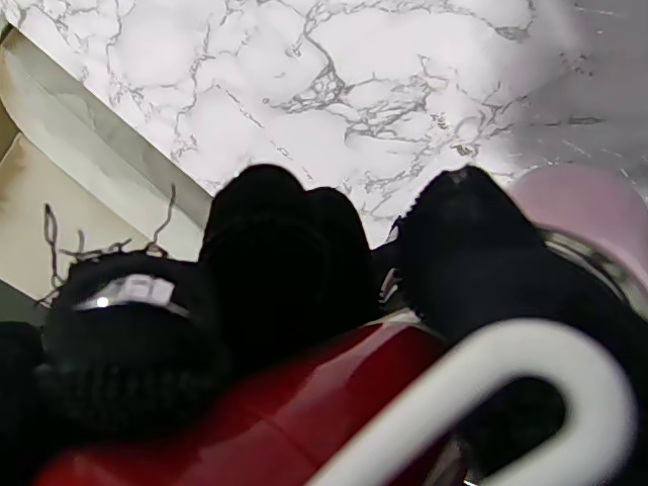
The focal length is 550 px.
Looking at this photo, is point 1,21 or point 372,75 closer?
point 372,75

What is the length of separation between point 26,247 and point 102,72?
254 mm

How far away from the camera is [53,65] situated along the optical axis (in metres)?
0.543

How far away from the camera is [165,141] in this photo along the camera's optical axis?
0.503 m

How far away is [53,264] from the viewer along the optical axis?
603mm

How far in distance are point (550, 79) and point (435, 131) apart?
8.0cm

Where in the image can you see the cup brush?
[244,485]

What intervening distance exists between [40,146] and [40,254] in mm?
123

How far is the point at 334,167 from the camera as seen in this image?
0.447m

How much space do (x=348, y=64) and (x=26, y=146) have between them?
0.408m

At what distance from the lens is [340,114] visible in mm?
385

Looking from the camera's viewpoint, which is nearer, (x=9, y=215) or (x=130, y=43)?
(x=130, y=43)

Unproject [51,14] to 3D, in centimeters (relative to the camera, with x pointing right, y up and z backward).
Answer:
(-20.1, 17.0, -37.9)

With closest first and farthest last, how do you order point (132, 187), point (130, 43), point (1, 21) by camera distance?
point (130, 43)
point (1, 21)
point (132, 187)

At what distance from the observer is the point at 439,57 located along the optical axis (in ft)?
1.023

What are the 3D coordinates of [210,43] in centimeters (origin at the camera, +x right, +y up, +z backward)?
(-7.6, 13.2, -35.9)

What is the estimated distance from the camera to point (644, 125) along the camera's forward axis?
1.033ft

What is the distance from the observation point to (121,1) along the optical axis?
0.346 m
